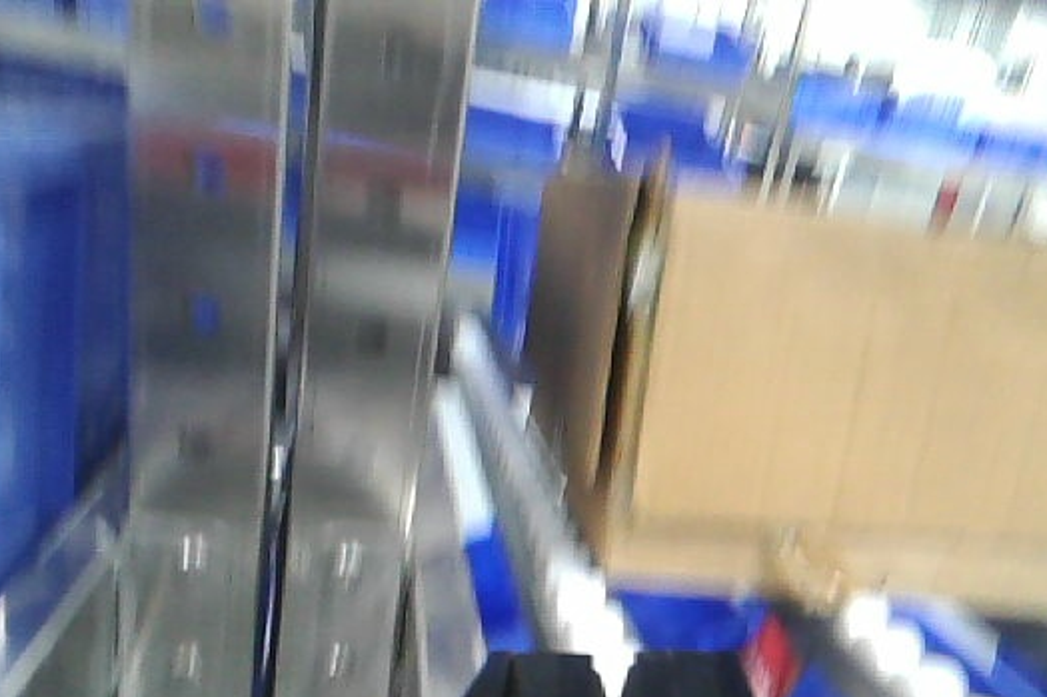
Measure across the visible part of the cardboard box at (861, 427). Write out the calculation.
Physical size ≈ 17.2 cm
Edge pixels: (841, 581), (889, 229)
Apparent size = √((889 - 841)² + (581 - 229)²) = 355 px
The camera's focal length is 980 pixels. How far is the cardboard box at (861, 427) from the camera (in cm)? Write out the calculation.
Depth = focal length · physical size / apparent size = 980 · 17.2 / 355 = 47.5 cm
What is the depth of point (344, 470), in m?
0.40
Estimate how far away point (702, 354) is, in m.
0.46
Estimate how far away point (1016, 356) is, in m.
0.48
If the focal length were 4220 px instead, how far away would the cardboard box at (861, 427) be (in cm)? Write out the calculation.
Depth = focal length · physical size / apparent size = 4220 · 17.2 / 355 = 204.5 cm
